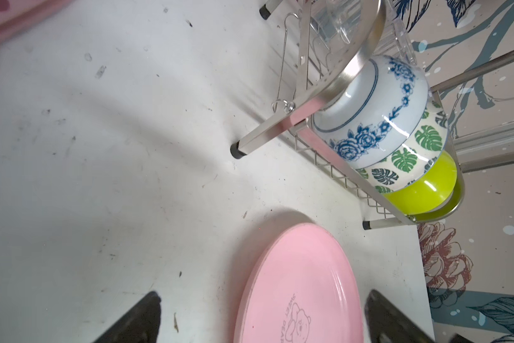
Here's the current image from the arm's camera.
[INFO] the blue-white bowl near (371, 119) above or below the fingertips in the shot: above
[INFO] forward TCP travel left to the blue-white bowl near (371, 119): 12.3 centimetres
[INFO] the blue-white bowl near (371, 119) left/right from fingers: 9.7 centimetres to the right
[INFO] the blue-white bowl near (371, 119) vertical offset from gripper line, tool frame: 4.8 centimetres up
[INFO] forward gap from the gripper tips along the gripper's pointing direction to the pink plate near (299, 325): 7.9 centimetres
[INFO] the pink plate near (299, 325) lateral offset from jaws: 4.3 centimetres to the right
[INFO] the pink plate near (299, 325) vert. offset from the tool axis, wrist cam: 15.2 centimetres down
